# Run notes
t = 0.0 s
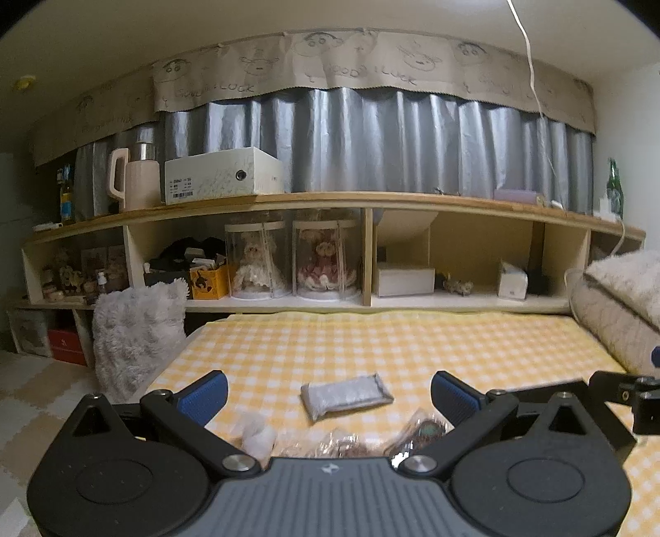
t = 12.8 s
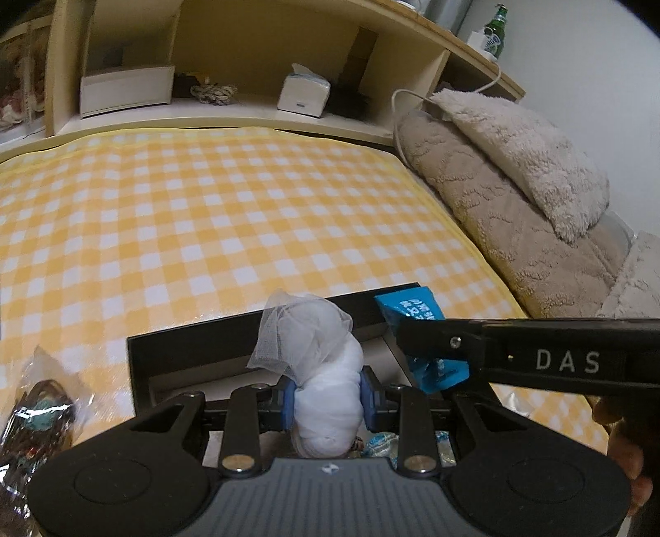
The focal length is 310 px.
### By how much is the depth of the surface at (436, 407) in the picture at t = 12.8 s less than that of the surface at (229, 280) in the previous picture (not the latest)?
78.3 cm

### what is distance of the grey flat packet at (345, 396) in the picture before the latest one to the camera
46.4 cm

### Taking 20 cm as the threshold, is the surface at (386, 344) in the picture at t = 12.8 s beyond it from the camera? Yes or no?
yes

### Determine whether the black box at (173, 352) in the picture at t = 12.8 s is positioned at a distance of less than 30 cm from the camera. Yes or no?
yes

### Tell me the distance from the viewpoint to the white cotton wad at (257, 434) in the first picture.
37.0 cm

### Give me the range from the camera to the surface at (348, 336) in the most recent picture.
14.4 cm

